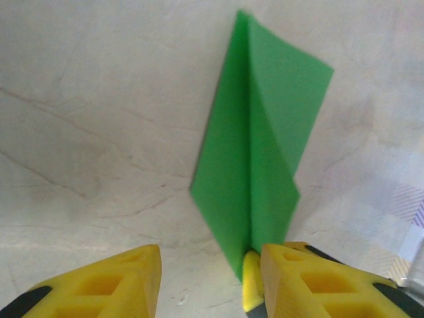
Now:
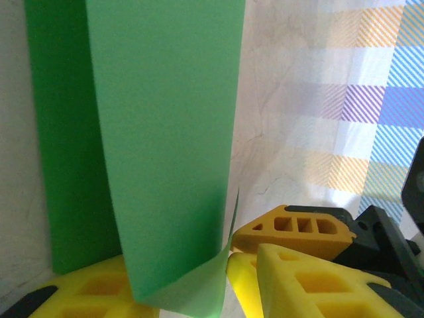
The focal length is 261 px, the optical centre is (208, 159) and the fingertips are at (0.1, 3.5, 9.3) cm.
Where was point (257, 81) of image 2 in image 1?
[326, 150]
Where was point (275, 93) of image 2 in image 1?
[339, 162]
